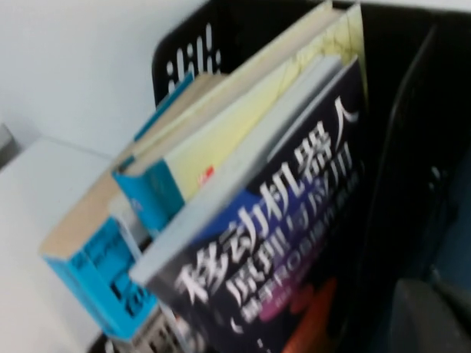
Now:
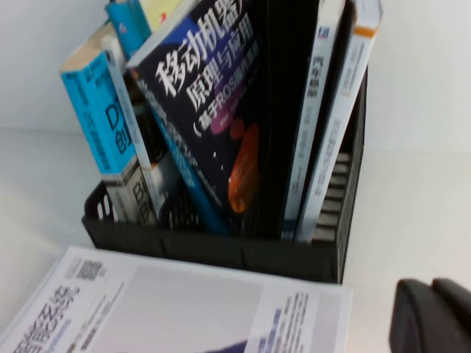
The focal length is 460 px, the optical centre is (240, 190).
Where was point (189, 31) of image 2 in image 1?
[241, 209]
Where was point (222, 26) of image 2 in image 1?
[301, 180]
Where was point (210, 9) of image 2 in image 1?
[285, 164]
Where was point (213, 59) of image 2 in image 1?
[277, 229]
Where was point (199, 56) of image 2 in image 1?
[254, 235]
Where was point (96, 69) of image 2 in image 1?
[96, 245]
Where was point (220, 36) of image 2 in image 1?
[296, 194]
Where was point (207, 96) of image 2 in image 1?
[259, 280]
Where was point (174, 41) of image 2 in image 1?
[211, 232]
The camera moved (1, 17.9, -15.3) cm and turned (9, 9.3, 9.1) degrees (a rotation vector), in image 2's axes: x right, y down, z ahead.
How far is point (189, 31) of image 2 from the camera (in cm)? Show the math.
Match in image 1: (241, 209)
Lens distortion: small
With the camera's turn undone = (241, 209) rotated by (-9, -9.3, -9.1) degrees = (174, 289)
Shift in y = 289 - 31 = 258 px
Pixels from centre = 289 - 190 = 99 px
Depth = (focal length * move down - pixels from centre * move ahead) / shift = (460 * 17.9 - 99 * (-15.3)) / 258 = (8234 - (-1514.7)) / 258 = 9748.7 / 258 = 37.8 cm
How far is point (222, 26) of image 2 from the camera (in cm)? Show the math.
Match in image 1: (301, 180)
Lens distortion: small
With the camera's turn undone = (301, 180) rotated by (-9, -9.3, -9.1) degrees = (230, 249)
Shift in y = 249 - 26 = 223 px
Pixels from centre = 249 - 190 = 59 px
Depth = (focal length * move down - pixels from centre * move ahead) / shift = (460 * 17.9 - 59 * (-15.3)) / 223 = (8234 - (-902.7)) / 223 = 9136.7 / 223 = 41.0 cm
